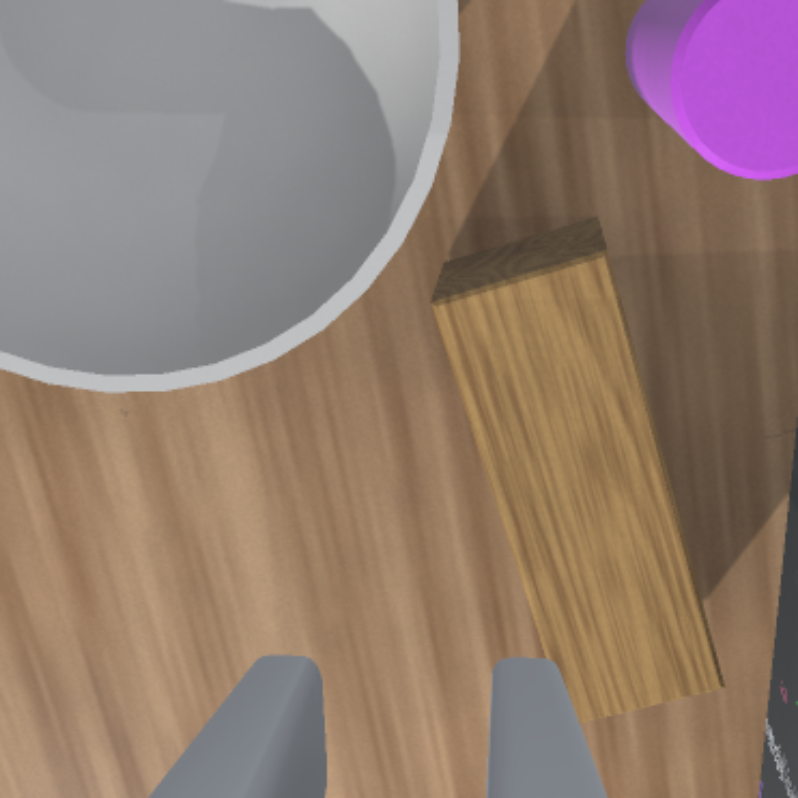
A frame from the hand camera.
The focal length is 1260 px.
How far ahead, along the approach direction, is the cylinder from the gripper fingers? A rough figure will do.
55 millimetres
Describe the move, relative to the hand, that would put the fingertips at the bowl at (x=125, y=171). A rough figure will do.
62 millimetres left / 34 millimetres up / 134 millimetres forward
hmm, the cylinder... left of my hand or right?
right
How far should you strafe to line up with the block at (x=577, y=467)? A rough figure will do.
20 millimetres right
